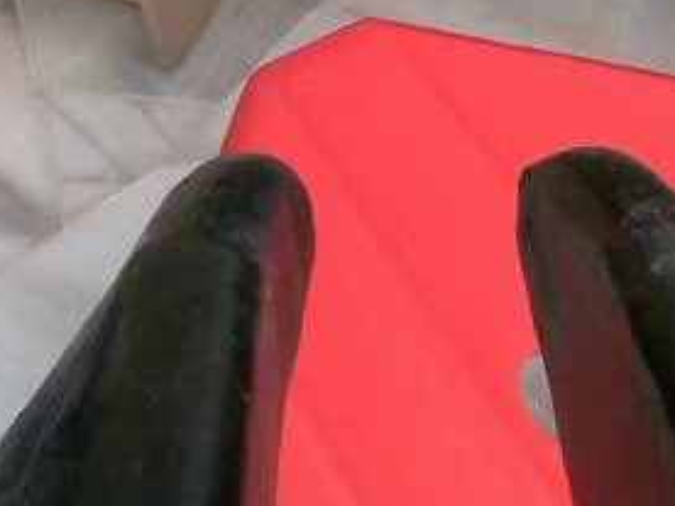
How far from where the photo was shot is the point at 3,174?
867 mm

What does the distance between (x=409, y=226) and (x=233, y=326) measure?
26.4 centimetres

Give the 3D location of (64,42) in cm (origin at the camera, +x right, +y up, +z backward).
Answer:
(-25.9, 20.0, -92.5)

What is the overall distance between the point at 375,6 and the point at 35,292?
40.6 cm

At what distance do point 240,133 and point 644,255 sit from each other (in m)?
0.290

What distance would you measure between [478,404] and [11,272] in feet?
2.000

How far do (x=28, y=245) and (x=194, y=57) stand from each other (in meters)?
0.228

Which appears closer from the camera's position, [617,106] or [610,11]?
[617,106]

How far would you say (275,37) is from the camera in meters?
0.922

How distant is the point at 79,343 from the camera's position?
0.225ft

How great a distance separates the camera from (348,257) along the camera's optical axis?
0.325 metres

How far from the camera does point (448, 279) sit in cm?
32.0

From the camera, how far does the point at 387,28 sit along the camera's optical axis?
36.6 centimetres

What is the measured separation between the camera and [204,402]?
0.204 ft

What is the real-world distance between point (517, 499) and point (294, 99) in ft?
0.510

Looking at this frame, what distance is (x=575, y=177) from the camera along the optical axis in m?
0.086

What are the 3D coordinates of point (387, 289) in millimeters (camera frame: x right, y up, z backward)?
(16, -11, -319)

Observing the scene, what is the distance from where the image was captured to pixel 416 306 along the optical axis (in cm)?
31.6

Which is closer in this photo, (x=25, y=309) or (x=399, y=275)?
(x=399, y=275)

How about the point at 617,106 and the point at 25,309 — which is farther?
the point at 25,309

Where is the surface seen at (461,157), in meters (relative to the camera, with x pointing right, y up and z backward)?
(0.043, 0.034, -0.340)
